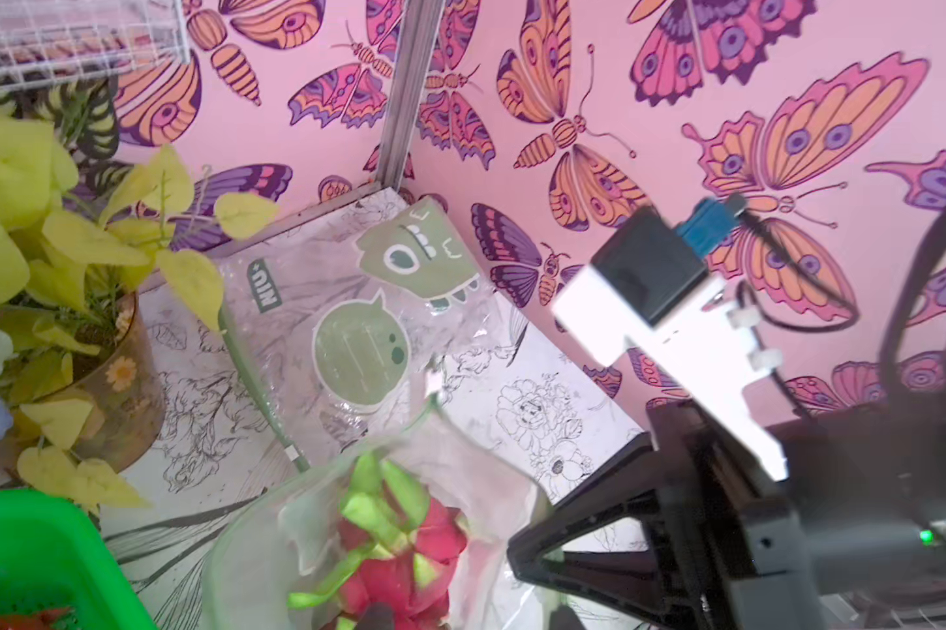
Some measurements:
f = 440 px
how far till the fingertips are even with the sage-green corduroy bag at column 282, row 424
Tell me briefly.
I can't spot any sage-green corduroy bag.

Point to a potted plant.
column 3, row 268

